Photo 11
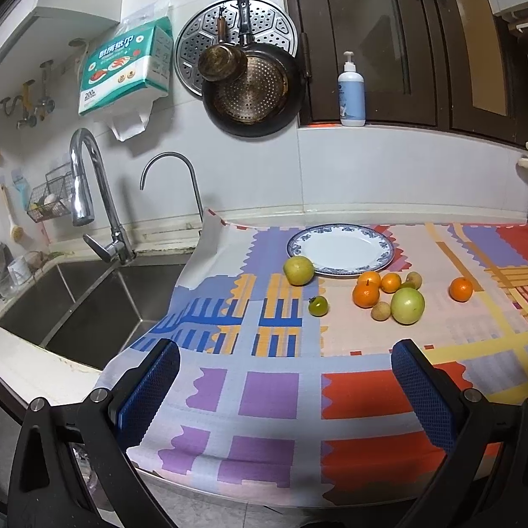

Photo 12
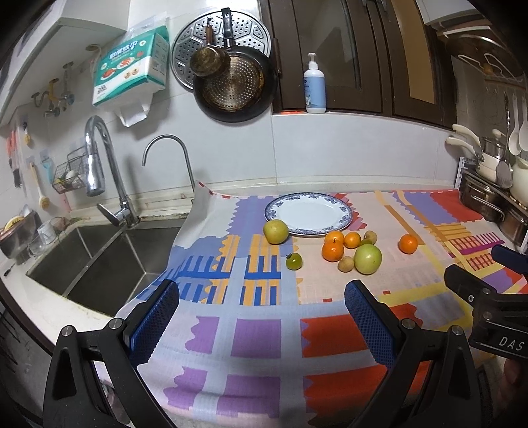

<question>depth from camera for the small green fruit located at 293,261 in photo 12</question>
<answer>About 331 millimeters from the camera.</answer>
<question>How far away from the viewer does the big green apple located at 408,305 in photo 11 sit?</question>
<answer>Maybe 311 millimeters.</answer>
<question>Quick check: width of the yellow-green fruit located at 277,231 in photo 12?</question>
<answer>Looks like 48 millimeters.</answer>
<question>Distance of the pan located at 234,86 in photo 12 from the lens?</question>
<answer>About 419 millimeters from the camera.</answer>
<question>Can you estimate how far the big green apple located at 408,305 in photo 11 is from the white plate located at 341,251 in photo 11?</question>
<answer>Around 225 millimeters.</answer>
